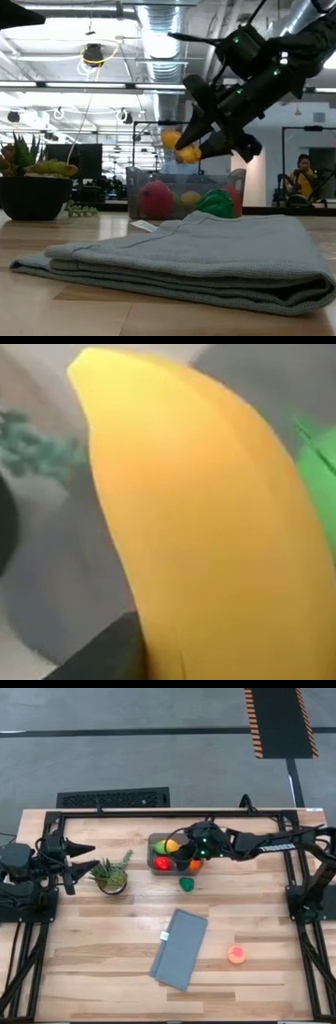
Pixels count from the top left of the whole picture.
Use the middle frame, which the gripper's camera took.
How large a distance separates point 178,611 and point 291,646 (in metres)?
0.017

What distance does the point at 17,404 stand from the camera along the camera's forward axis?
373 millimetres

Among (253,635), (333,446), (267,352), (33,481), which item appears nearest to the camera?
(253,635)

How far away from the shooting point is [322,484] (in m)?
0.188

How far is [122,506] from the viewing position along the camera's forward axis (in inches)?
3.43

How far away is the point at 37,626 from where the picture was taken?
28.0cm

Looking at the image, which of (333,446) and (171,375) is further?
(333,446)

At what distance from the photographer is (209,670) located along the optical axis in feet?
0.275

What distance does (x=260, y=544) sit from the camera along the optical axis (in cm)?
8.2

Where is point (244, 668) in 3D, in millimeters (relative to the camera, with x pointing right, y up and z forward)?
(11, -22, 83)

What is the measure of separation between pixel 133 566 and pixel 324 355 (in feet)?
0.700

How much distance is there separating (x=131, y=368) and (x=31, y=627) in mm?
217

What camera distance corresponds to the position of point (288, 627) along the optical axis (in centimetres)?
8.2

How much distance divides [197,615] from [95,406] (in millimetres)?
34

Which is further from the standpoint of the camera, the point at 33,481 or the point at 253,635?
the point at 33,481

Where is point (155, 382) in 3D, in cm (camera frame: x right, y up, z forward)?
(-0.2, 1.9, 8.6)

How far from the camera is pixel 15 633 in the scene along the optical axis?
286 mm
